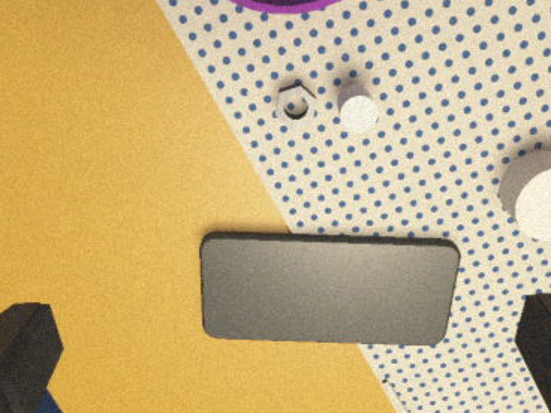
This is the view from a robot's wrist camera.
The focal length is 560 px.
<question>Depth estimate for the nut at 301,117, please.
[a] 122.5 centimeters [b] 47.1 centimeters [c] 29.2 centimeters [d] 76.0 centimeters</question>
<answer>c</answer>
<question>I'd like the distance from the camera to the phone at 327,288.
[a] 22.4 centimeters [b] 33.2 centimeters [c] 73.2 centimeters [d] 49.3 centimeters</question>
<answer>b</answer>
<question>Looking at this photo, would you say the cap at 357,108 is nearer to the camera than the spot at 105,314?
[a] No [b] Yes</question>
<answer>b</answer>
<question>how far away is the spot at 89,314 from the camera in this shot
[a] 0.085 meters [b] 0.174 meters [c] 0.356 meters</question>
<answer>c</answer>
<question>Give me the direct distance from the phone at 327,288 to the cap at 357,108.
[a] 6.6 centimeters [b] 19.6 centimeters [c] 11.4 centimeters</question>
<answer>c</answer>
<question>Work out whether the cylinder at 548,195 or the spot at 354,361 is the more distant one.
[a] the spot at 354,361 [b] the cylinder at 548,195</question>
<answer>a</answer>
